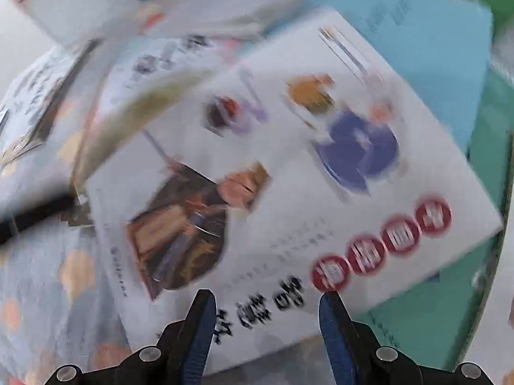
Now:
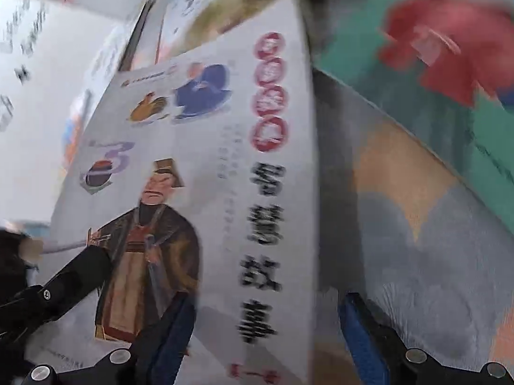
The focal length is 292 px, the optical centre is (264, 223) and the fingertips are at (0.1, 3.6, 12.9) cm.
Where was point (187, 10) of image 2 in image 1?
[131, 82]
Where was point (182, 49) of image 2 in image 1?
[116, 127]
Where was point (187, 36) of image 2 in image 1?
[125, 115]
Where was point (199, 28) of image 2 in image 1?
[138, 111]
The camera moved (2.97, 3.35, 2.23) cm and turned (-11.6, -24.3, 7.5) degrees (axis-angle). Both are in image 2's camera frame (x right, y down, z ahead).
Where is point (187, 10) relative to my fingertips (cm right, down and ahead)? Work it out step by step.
In image 1: (131, 82)
Lens distortion: too large to triangulate
Depth by eye: about 21.7 cm
Right of the camera: about -7.5 cm
Down from the camera: about -20.6 cm
Offset = (right, down, depth) - fingertips = (-7.5, -20.6, 21.7) - (0.1, 3.6, 12.9) = (-7.6, -24.2, 8.8) cm
Between the fingers? no
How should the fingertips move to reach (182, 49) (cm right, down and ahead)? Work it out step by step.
In image 1: (116, 127)
Lens distortion: too large to triangulate
Depth by eye: about 21.5 cm
Right of the camera: about -7.3 cm
Down from the camera: about -15.3 cm
Offset = (right, down, depth) - fingertips = (-7.3, -15.3, 21.5) - (0.1, 3.6, 12.9) = (-7.4, -18.9, 8.6) cm
Between the fingers? no
